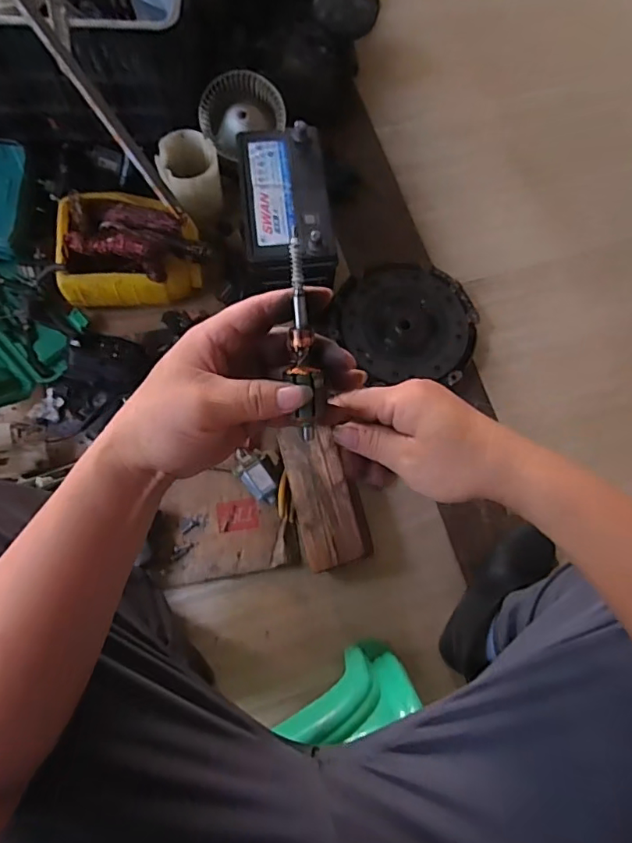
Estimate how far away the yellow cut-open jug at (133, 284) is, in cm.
82.5
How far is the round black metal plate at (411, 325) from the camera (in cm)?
87.2
